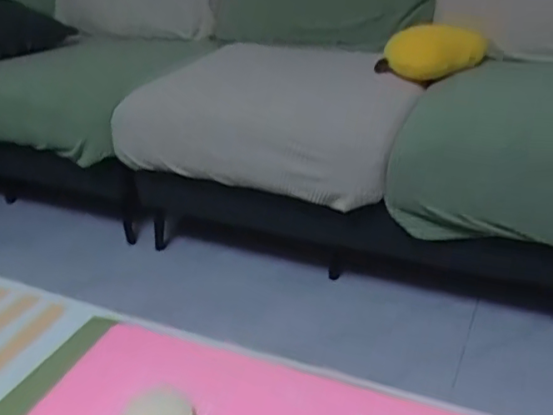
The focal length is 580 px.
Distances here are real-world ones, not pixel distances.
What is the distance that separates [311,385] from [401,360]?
3.233 feet

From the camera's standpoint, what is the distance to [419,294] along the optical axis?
1.380 meters

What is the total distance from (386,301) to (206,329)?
18.92 inches

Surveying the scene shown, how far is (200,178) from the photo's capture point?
1296 mm

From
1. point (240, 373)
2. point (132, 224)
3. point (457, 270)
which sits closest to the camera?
point (240, 373)

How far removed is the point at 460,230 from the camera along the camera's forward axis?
1.156 m

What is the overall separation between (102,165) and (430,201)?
780 millimetres

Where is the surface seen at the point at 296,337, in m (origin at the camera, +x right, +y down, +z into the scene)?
(0.052, 0.332, 1.499)

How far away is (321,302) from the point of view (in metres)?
1.457

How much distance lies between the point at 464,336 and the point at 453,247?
0.324 meters

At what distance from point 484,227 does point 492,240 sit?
40 millimetres

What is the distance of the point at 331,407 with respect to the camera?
54.5 cm

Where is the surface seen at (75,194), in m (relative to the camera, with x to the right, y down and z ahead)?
(-0.551, -0.035, 1.601)

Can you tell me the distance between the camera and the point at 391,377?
1.510 m

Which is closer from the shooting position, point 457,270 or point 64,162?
point 457,270

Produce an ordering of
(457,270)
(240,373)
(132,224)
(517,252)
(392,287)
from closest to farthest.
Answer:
(240,373), (517,252), (457,270), (392,287), (132,224)

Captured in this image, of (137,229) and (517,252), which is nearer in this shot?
(517,252)

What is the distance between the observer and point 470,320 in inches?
54.37

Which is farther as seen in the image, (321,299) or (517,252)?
(321,299)

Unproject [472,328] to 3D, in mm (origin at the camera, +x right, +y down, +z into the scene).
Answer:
(466, 288, 1390)

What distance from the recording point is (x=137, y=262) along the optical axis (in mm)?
1612

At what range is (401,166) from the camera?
3.804 ft

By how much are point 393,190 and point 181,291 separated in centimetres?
68.4
